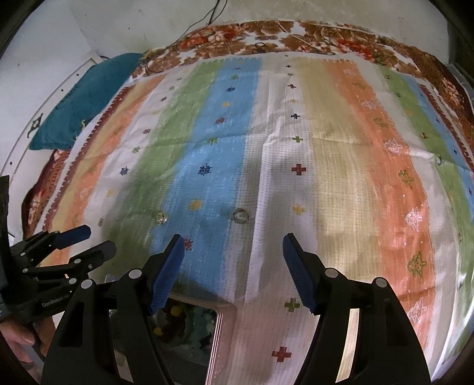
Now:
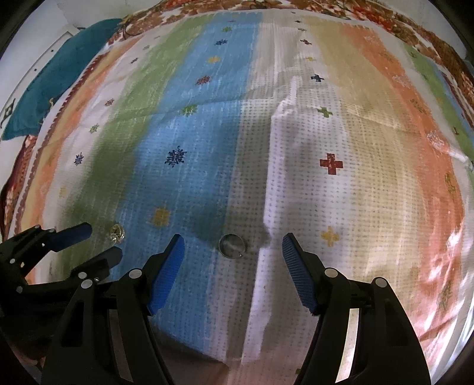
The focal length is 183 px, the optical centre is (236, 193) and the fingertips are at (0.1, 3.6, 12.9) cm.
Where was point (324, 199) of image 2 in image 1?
[294, 189]
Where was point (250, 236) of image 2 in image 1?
[250, 210]
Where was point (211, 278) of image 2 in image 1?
[227, 237]
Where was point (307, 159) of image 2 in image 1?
[284, 168]
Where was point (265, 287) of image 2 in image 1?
[260, 240]
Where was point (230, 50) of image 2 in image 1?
[237, 96]
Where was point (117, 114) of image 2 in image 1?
[156, 141]
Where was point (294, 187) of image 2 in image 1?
[276, 183]
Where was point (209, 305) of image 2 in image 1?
[224, 255]
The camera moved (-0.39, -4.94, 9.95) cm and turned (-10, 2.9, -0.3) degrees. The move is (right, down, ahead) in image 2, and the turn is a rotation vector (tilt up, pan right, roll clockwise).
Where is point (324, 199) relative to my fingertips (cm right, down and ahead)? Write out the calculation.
In image 1: (294, 189)
Lens distortion: small
Without the rotation = (294, 189) rotated by (10, -2.9, 0.3) degrees = (285, 157)
Parallax in y = 157 - 199 = -42 px
Pixels from centre = 157 - 193 = -36 px
Depth = (focal length * move down - pixels from centre * move ahead) / parallax = (183 * (-4.94) - (-36) * 9.95) / (-42) = (-904.02 - (-358.2)) / (-42) = -545.82 / (-42) = 13.0 cm
Right of the camera: about 6.9 cm
Down from the camera: about 0.5 cm
From the fingertips = (right, down, depth) - fingertips = (6.9, 0.5, 13.0) - (0.1, 3.6, 12.9) = (6.8, -3.1, 0.1) cm
Is that point where the fingertips would close? no
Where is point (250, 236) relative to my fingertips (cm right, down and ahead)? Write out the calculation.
In image 1: (250, 210)
Lens distortion: small
Without the rotation = (250, 210) rotated by (10, -2.9, 0.3) degrees = (241, 178)
Parallax in y = 178 - 236 = -58 px
Pixels from centre = 178 - 193 = -15 px
Depth = (focal length * move down - pixels from centre * move ahead) / parallax = (183 * (-4.94) - (-15) * 9.95) / (-58) = (-904.02 - (-149.25)) / (-58) = -754.77 / (-58) = 13.0 cm
Right of the camera = (x - centre x) * depth / focal length = (250 - 236) * 13.0 / 183 = 1.0 cm
Down from the camera = (y - centre y) * depth / focal length = (236 - 193) * 13.0 / 183 = 3.1 cm
From the fingertips = (right, down, depth) - fingertips = (1.0, 3.1, 13.0) - (0.1, 3.6, 12.9) = (0.9, -0.5, 0.1) cm
Is that point where the fingertips would close? yes
